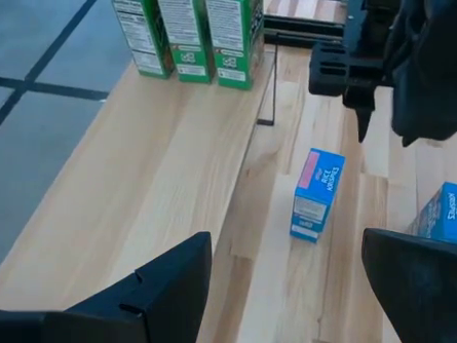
Range to the blue box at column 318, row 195 (inches)? Format: JSON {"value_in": 14.9}
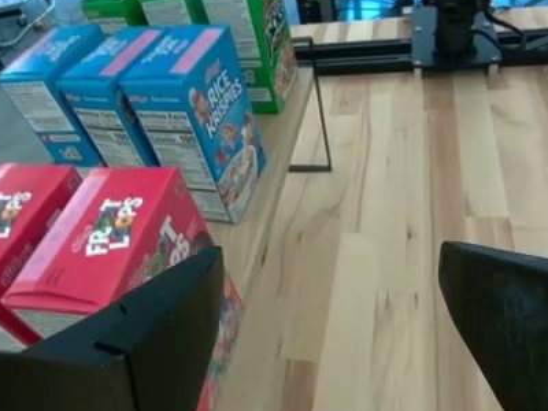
Range to the red boxes at column 51, row 245 (inches)? Format: JSON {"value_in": 6.6}
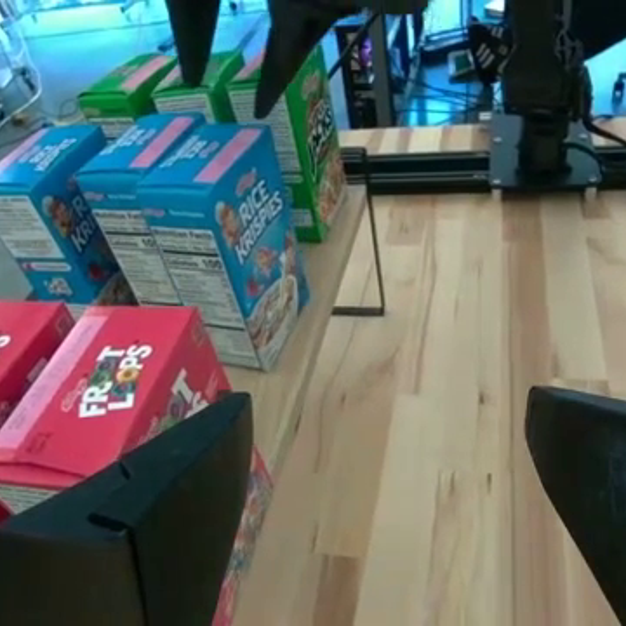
Range to the cereal at column 193, row 219 (inches)? Format: JSON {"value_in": 10.6}
